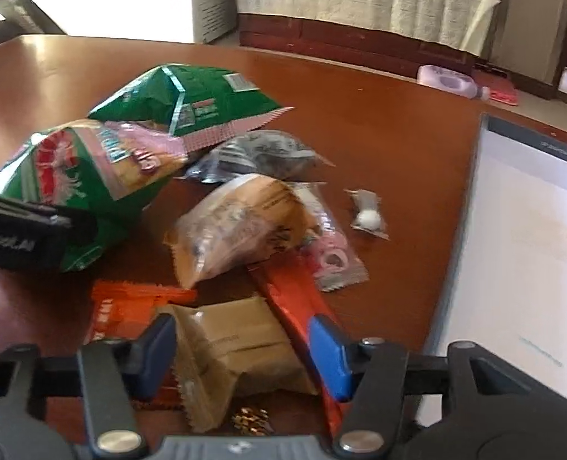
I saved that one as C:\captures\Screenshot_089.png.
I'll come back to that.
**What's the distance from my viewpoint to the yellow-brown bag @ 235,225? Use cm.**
20.8 centimetres

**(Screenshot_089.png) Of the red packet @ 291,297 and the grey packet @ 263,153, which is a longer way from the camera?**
the grey packet

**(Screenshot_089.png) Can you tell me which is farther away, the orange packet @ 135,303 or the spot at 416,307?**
the spot at 416,307

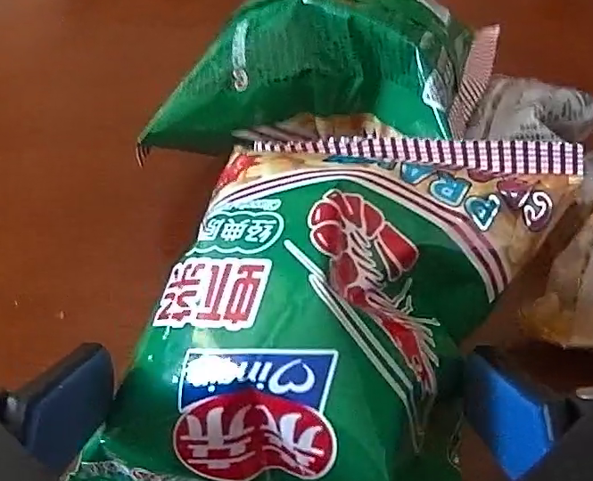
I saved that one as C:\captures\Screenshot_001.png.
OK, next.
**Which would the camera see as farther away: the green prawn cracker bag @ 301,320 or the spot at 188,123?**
the spot at 188,123

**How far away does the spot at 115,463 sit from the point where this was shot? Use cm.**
12.4 centimetres

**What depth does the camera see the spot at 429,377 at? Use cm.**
13.2 centimetres

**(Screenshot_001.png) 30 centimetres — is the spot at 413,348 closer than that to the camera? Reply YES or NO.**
YES

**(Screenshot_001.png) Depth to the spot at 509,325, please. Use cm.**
21.6 centimetres

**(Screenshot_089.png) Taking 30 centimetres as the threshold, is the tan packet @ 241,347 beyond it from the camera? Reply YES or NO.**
NO

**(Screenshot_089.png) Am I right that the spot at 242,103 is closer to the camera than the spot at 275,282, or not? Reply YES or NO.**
NO

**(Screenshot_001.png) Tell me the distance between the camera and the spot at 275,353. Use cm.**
12.3 centimetres

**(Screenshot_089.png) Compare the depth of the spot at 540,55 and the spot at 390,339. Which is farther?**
the spot at 540,55

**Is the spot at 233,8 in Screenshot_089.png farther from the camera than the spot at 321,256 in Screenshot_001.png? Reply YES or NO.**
YES

